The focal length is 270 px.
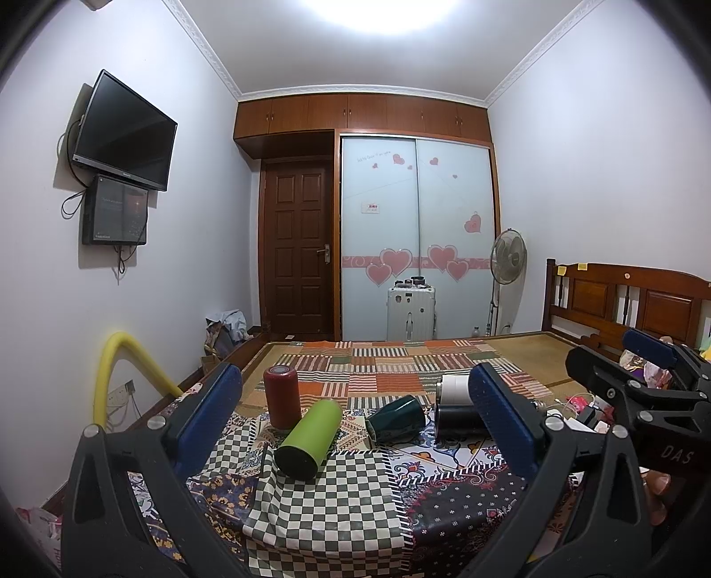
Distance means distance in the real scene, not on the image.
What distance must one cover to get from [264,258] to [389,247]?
4.749ft

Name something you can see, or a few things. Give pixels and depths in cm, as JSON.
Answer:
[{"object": "patterned cloth", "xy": [338, 498], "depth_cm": 27.8}, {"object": "red bottle", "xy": [281, 397], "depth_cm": 41.8}, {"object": "green bottle", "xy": [309, 438], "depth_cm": 34.3}, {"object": "dark green cup", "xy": [397, 417], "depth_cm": 40.5}]

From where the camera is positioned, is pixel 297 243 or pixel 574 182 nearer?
pixel 574 182

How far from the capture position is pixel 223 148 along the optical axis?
2.021 meters

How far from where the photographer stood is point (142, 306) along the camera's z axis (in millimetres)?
1129

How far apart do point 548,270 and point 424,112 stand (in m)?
1.814

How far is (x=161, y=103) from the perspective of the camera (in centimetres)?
101.6

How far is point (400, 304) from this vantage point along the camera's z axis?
6.639 feet

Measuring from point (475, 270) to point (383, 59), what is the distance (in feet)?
6.778

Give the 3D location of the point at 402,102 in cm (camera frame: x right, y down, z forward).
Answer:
(44.8, -176.0, 218.0)

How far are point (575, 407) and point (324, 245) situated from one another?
8.815 feet

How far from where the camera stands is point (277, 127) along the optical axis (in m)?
2.188

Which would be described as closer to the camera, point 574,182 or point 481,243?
point 574,182

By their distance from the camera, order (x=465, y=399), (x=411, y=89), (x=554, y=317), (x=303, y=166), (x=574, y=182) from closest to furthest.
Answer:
(x=465, y=399)
(x=574, y=182)
(x=554, y=317)
(x=411, y=89)
(x=303, y=166)

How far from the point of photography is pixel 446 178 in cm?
229.2

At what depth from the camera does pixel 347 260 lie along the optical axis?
7.798 ft

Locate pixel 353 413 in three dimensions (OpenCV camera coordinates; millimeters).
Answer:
(-7, 262, 520)

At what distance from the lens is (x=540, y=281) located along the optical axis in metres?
1.725
